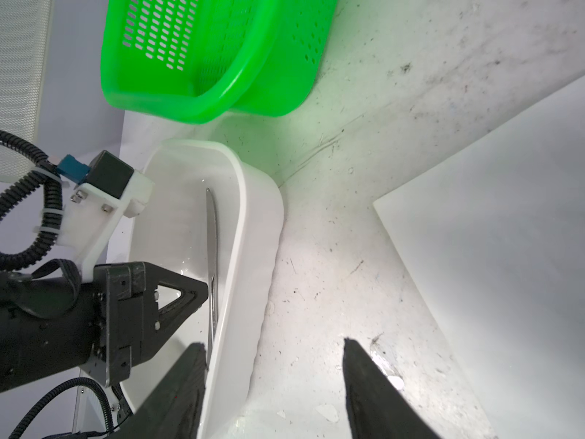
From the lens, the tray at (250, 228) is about 16.7cm away.
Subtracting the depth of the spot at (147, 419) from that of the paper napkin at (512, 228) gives 8.2cm.
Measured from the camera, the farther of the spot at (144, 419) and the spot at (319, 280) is the spot at (319, 280).
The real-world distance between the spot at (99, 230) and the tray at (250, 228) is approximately 11.1cm.
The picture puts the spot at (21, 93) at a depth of 28.1cm.
